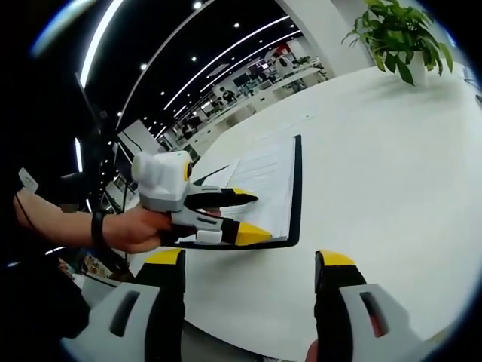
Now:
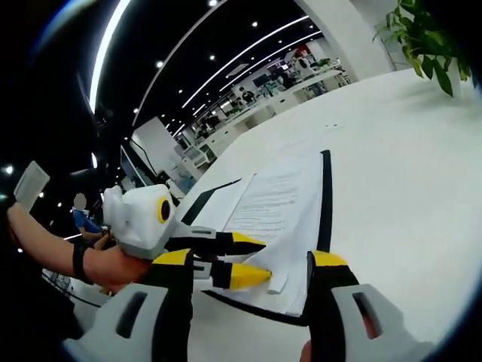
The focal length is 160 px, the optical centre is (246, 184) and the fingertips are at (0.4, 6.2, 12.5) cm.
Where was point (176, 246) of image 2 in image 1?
[189, 204]
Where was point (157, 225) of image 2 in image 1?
[182, 182]
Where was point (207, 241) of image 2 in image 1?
[215, 195]
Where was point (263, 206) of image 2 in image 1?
[249, 178]
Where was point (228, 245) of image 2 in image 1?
[231, 198]
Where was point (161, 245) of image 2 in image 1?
[182, 200]
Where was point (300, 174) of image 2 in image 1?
[277, 154]
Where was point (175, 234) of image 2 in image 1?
[190, 193]
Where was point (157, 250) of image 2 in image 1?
[180, 203]
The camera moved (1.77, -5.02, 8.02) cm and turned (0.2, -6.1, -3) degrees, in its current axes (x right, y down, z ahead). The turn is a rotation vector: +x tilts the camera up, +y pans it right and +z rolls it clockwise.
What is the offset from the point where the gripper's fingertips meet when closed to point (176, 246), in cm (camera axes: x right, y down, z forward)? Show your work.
In image 1: (189, 204)
Lens distortion: too large to triangulate
Depth by eye ≈ 18.0 cm
Right of the camera ≈ -9.1 cm
Down from the camera ≈ 8.0 cm
From the fingertips = (right, down, depth) - fingertips = (-9.1, 8.0, 18.0) - (0.4, 6.2, 12.5) = (-9.5, 1.8, 5.5) cm
Is that point where the fingertips would close? no
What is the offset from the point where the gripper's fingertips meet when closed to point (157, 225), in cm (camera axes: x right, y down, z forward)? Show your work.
In image 1: (182, 182)
Lens distortion: too large to triangulate
Depth by eye ≈ 13.8 cm
Right of the camera ≈ -8.9 cm
Down from the camera ≈ 4.1 cm
From the fingertips = (right, down, depth) - fingertips = (-8.9, 4.1, 13.8) - (0.4, 6.2, 12.5) = (-9.3, -2.1, 1.3) cm
Is that point where the fingertips would close? no
